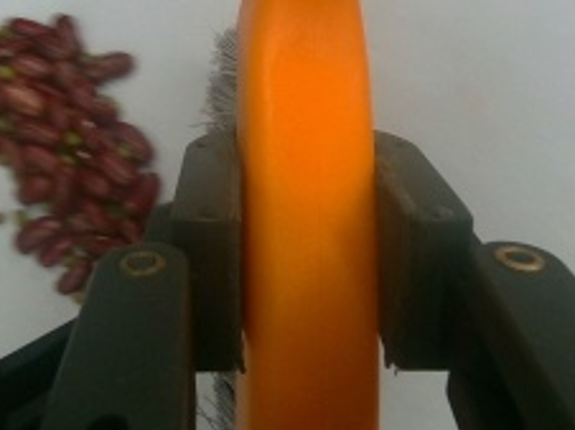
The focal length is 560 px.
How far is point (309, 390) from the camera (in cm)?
8.1
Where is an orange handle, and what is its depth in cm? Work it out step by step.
Pixel: (306, 385)
Endpoints: (245, 183), (372, 183)
Apparent span = 372 - 245 = 127 px
True span ≈ 1.9 cm
Depth = focal length * true span / apparent span = 560 * 1.9 / 127 = 8.4 cm
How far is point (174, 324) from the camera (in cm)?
6.1
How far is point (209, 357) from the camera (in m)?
0.077
